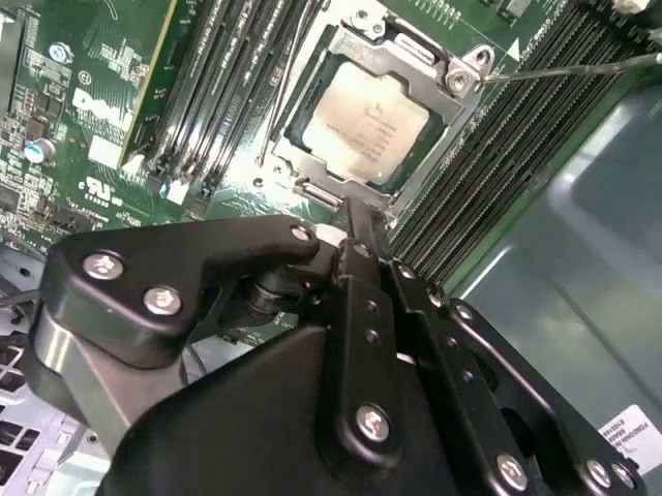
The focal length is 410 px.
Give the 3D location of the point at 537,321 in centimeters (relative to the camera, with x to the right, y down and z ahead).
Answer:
(8.6, 3.2, 16.9)

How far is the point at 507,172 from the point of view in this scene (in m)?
0.190

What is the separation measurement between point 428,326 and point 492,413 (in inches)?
0.98

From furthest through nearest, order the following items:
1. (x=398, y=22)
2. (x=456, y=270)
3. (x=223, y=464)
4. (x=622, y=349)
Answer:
(x=456, y=270), (x=398, y=22), (x=622, y=349), (x=223, y=464)

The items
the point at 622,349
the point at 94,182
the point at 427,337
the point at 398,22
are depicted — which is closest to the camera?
the point at 427,337

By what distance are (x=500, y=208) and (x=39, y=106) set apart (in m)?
0.213

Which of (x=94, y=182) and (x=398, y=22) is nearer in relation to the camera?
(x=398, y=22)

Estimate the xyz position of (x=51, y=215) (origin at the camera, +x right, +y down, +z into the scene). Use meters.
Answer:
(-0.138, -0.015, 0.201)

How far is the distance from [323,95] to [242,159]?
47mm

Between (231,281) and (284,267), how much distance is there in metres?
0.015

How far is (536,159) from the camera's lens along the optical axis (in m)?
0.188

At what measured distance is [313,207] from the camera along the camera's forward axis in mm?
200

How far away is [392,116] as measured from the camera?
0.172 m

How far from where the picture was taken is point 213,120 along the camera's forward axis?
177mm

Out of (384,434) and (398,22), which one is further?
(398,22)

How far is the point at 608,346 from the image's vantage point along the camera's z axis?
0.137m

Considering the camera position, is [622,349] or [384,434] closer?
[384,434]

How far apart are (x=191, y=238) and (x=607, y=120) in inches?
7.40

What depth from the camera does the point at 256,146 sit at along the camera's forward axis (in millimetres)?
184

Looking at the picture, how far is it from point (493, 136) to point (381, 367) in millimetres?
145

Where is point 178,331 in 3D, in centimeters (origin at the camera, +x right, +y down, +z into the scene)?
(-2.5, 1.4, 6.7)

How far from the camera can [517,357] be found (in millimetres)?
108

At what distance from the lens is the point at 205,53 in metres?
0.163
